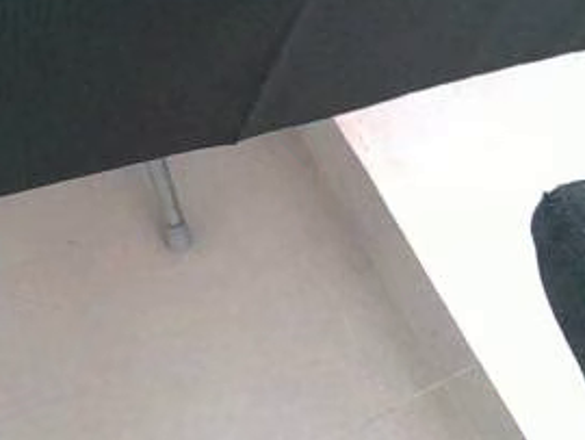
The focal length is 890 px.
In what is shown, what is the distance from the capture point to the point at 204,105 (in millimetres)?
260

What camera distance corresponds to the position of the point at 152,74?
0.771 feet

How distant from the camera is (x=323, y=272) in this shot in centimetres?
102.3

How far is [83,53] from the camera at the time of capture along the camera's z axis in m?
0.214

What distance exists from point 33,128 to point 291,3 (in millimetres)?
77

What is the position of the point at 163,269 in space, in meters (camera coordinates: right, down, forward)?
(-0.138, 0.052, 0.948)

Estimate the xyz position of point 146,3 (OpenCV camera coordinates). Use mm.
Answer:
(-36, -53, 210)

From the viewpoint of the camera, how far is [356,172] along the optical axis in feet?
3.416

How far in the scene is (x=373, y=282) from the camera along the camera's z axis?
104.0 centimetres

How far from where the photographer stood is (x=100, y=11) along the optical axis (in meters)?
0.206

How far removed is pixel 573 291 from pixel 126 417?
0.829 meters

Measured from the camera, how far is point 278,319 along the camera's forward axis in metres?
0.978

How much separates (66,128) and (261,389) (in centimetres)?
72.9

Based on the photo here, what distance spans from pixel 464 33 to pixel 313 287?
72.2cm

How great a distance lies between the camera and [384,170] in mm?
1031

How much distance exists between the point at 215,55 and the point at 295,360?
0.749 meters

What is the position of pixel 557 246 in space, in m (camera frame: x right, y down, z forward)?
(0.028, 0.002, 0.097)
